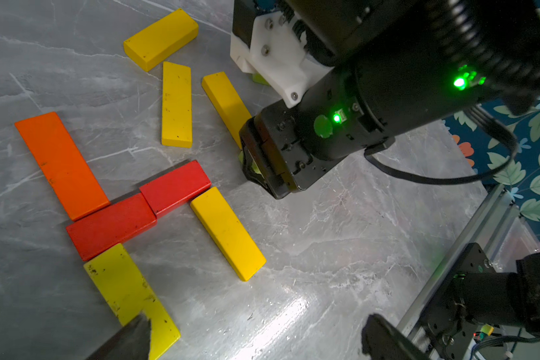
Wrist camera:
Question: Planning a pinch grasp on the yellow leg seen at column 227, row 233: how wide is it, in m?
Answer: 0.031 m

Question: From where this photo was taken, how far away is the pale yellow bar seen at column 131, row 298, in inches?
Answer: 7.0 in

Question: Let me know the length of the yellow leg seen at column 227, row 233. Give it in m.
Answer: 0.090 m

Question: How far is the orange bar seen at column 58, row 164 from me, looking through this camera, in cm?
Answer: 18.2 cm

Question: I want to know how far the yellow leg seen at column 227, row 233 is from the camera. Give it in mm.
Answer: 219 mm

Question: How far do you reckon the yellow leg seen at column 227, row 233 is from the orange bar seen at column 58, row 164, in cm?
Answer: 15.0 cm

